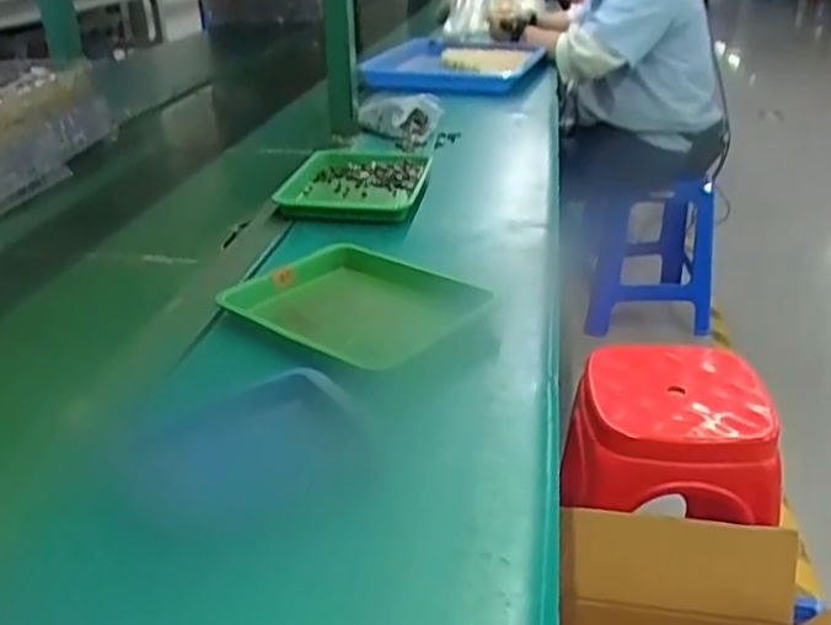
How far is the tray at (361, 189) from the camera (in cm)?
99.3
